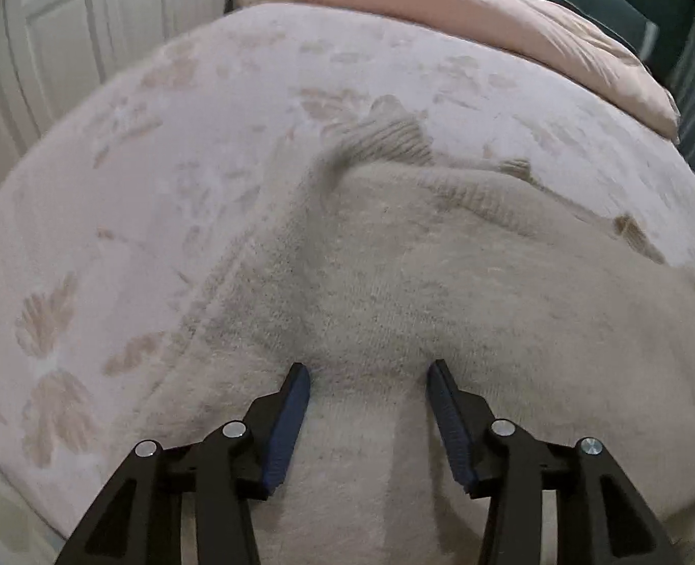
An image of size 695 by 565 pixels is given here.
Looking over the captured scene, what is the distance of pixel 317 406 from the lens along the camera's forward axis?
11.5 centimetres

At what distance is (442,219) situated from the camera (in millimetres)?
159

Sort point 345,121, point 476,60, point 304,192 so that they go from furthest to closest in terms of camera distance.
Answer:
point 476,60 → point 345,121 → point 304,192

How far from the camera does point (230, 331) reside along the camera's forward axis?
4.84 inches

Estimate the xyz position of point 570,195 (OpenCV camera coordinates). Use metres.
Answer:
(0.206, -0.083, 0.232)

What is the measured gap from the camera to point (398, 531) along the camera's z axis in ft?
0.291

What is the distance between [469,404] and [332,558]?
76 millimetres

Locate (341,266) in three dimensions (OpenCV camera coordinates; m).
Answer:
(-0.003, -0.007, 0.142)

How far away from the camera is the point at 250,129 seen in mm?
218

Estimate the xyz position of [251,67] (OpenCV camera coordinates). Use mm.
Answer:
(-115, -247, 289)

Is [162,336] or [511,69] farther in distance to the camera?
[511,69]

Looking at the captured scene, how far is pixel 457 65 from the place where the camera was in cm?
39.3

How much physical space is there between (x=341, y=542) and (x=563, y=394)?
12.3 centimetres

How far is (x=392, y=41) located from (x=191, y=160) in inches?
17.18

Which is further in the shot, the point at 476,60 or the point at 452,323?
the point at 476,60

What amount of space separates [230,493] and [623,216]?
1.280 ft

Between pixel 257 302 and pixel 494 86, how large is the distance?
1.543ft

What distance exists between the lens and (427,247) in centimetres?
15.0

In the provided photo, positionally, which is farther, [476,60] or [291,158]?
[476,60]

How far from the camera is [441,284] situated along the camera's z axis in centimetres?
14.0

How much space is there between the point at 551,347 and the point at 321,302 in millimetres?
117

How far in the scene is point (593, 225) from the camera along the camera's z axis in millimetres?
213

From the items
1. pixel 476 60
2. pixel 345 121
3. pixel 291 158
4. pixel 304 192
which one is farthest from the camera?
pixel 476 60
